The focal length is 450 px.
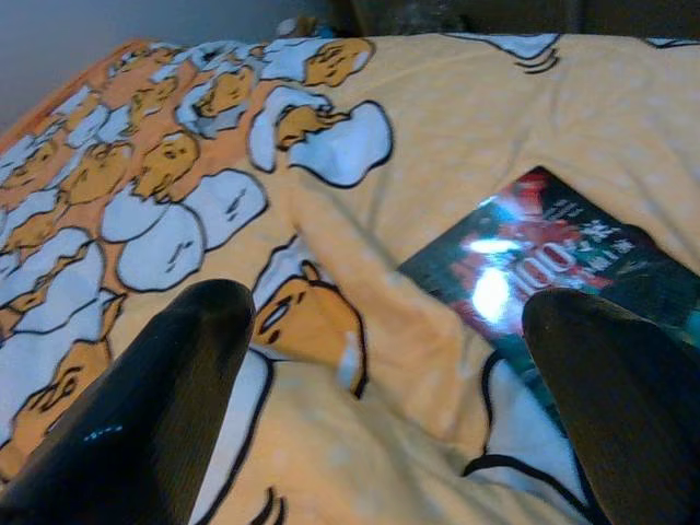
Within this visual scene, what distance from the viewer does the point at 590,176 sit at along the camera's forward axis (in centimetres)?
33.0

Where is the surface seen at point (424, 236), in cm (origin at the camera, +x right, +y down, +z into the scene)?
(5.7, -1.8, 34.3)

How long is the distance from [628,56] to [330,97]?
305 mm

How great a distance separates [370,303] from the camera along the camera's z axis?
31.1 centimetres

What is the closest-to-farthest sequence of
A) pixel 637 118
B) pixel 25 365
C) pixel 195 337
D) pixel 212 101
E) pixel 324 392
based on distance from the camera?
pixel 195 337 < pixel 324 392 < pixel 637 118 < pixel 25 365 < pixel 212 101

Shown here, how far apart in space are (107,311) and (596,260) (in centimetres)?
45.2

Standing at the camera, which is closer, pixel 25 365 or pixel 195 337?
pixel 195 337

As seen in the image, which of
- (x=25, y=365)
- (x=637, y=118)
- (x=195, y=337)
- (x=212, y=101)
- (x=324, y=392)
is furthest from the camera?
(x=212, y=101)

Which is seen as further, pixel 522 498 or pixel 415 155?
pixel 415 155

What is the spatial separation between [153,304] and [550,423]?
36.5 centimetres

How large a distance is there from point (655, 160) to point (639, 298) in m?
0.120

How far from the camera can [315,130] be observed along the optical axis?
1.572ft

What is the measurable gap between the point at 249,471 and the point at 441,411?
0.111 metres

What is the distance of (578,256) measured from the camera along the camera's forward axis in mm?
295

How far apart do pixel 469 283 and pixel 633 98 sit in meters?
0.223

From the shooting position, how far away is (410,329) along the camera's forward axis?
287 millimetres

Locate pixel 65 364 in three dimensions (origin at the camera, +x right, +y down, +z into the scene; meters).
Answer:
(-0.281, 0.103, 0.432)

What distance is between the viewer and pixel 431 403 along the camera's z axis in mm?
265

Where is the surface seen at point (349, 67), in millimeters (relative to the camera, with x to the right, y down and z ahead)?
(-2, -248, 567)

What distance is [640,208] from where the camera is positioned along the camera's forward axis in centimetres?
30.4

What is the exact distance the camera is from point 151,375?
0.064 m

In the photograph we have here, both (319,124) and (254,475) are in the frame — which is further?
(319,124)

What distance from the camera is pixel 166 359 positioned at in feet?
0.222
